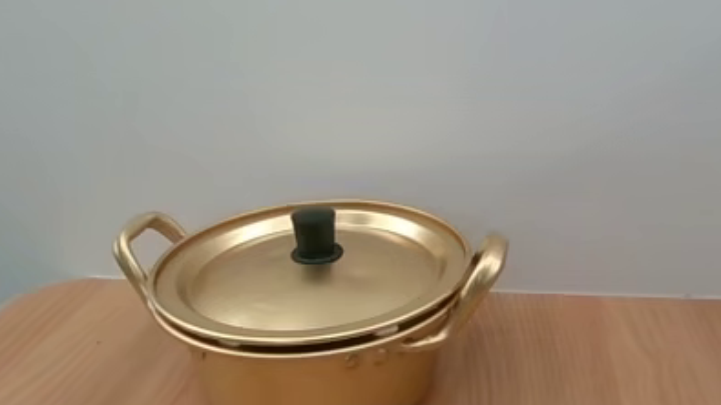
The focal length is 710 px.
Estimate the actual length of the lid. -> 161 mm
